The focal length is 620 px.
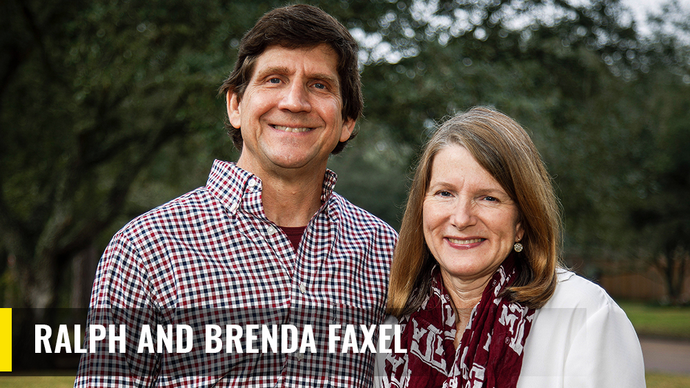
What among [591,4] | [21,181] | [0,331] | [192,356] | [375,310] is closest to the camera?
[192,356]

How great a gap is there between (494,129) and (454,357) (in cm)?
88

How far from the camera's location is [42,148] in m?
11.9

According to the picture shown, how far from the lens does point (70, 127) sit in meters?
11.5

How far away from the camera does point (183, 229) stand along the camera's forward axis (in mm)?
2365

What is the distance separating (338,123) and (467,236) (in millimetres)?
784

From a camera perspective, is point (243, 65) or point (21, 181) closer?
point (243, 65)

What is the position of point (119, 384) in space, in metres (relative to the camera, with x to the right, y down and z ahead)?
(-0.79, 0.67, 2.15)

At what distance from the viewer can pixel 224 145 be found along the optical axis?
805 cm

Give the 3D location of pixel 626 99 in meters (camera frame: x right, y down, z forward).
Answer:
(6.50, -2.18, 14.21)

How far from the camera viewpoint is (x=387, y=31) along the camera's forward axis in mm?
8477

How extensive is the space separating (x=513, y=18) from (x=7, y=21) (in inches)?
307

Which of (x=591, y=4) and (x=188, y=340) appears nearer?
(x=188, y=340)

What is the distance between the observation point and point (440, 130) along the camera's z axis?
2.51 m

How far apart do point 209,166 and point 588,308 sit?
422 inches

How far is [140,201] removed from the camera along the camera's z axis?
55.5 ft

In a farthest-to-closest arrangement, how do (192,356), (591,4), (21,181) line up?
1. (21,181)
2. (591,4)
3. (192,356)

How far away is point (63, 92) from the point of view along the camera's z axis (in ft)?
35.6

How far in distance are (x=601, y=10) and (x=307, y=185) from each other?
29.6ft

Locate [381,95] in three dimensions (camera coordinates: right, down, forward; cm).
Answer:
(47, -128, 799)

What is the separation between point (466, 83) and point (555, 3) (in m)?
2.85

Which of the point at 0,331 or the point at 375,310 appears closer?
the point at 375,310

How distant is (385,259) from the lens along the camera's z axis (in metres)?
2.80
